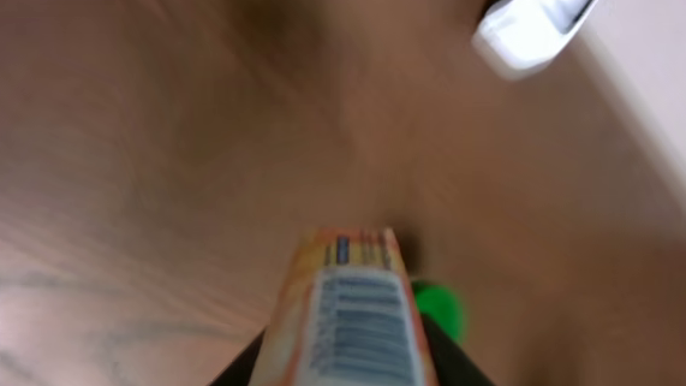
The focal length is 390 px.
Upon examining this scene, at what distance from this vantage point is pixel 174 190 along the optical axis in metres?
0.283

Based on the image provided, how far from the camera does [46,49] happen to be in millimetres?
244

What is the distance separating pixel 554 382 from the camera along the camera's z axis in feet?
1.727

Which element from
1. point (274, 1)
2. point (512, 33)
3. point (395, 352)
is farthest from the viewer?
point (512, 33)

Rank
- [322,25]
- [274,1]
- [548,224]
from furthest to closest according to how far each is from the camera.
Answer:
[548,224]
[322,25]
[274,1]

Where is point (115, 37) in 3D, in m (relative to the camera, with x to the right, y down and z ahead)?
(-0.152, -0.104, 0.262)

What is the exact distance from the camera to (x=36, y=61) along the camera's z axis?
242 mm

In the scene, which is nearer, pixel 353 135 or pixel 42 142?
pixel 42 142

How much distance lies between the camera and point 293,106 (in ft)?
1.070

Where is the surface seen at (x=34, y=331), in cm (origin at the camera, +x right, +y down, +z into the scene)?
(-19.4, 8.7, 24.6)

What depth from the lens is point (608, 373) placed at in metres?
0.601

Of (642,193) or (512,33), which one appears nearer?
(512,33)

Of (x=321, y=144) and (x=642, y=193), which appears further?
(x=642, y=193)

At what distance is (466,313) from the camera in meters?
0.436

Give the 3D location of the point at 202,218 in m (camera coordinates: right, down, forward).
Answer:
(-0.105, 0.019, 0.293)

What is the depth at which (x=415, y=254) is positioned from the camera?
396 mm

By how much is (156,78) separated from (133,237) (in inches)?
4.40

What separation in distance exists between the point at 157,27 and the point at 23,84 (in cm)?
9.0

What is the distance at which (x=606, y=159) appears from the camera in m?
0.573

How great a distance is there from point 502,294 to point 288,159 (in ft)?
1.027

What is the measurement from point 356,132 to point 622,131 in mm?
487

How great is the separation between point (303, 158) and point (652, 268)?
686 mm

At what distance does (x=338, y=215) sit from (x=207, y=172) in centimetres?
11.8
